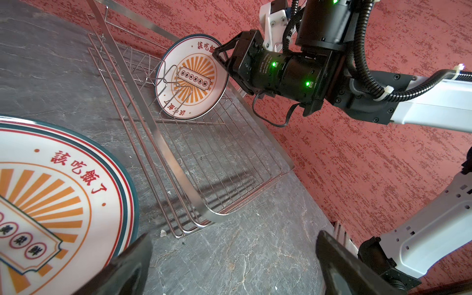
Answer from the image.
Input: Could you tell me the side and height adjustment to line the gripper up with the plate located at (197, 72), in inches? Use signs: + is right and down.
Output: (-2.8, -2.5)
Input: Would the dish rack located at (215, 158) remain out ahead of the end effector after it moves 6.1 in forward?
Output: Yes
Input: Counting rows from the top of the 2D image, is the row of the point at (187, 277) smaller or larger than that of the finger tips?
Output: Larger
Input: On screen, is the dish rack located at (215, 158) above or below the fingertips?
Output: Above
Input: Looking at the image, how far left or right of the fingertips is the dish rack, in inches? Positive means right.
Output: -1.6
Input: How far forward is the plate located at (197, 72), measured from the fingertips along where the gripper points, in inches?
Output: 12.4
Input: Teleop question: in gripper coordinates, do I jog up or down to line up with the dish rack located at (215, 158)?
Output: down
